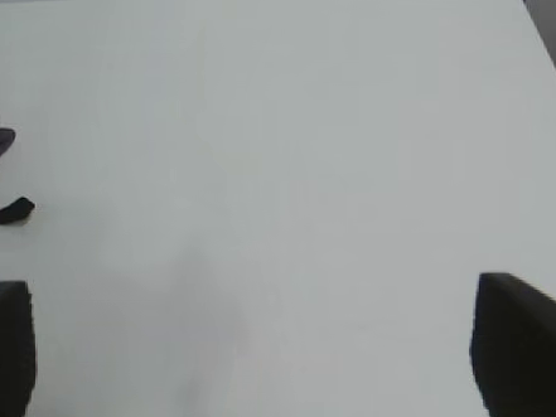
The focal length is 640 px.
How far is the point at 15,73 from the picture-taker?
593mm

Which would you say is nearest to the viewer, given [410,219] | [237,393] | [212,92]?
[237,393]

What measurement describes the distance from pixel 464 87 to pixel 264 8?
0.731ft

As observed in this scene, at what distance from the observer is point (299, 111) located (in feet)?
1.775

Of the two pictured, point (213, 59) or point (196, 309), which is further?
point (213, 59)

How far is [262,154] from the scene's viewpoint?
508 mm

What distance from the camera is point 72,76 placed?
0.586 meters

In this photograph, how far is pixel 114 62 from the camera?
599mm

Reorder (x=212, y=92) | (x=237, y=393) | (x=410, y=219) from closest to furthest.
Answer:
(x=237, y=393) < (x=410, y=219) < (x=212, y=92)

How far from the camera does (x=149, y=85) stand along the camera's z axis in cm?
57.3

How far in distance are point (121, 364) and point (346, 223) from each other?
17.8 cm

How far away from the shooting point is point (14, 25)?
0.651 metres

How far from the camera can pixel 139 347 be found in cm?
40.0

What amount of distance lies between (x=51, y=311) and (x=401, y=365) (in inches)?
8.69

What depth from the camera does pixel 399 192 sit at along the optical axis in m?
0.480

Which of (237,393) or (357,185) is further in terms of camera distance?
(357,185)

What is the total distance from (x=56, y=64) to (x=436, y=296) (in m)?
0.407

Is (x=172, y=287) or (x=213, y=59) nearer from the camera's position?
(x=172, y=287)

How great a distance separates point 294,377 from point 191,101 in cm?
26.9

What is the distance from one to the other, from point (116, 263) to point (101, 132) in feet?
0.463

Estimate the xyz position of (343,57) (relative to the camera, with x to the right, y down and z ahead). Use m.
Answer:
(0.060, -0.139, 0.589)

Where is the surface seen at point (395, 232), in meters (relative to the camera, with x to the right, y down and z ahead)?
(0.081, 0.016, 0.456)

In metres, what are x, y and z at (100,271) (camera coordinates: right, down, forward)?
(-0.121, 0.043, 0.437)
